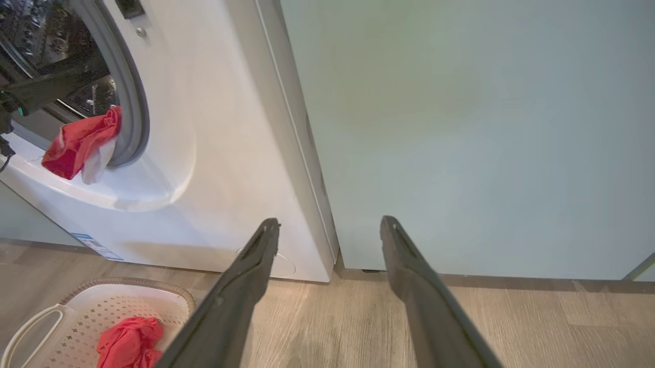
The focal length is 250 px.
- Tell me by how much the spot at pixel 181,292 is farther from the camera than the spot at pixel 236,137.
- 10.8 cm
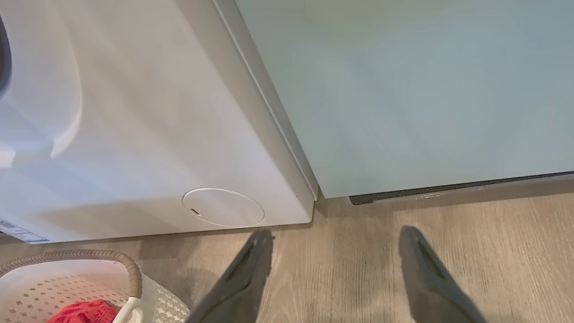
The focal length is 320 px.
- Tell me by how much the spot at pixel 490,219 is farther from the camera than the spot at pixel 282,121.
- 7.6 cm
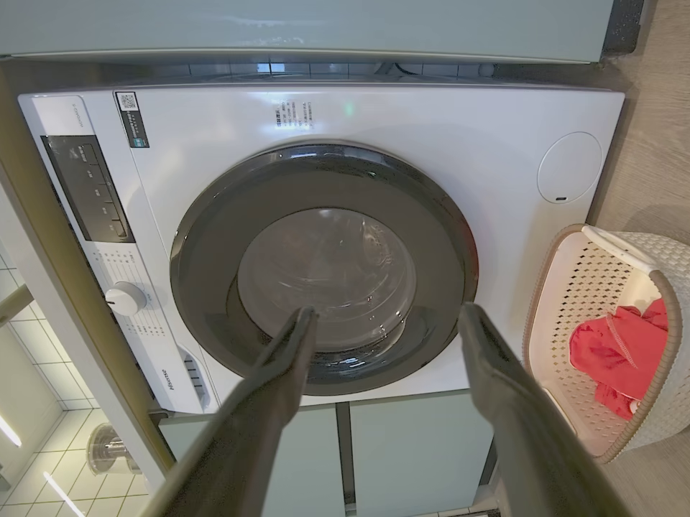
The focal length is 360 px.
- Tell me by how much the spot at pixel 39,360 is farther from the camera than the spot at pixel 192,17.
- 98.7 cm
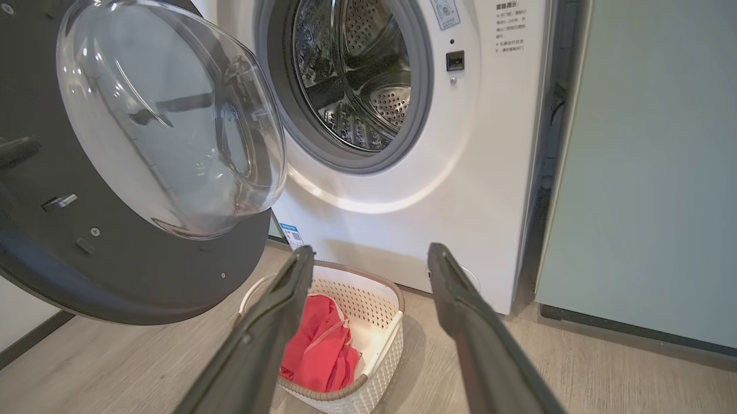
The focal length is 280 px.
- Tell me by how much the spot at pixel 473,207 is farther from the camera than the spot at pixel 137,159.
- 18.0 cm
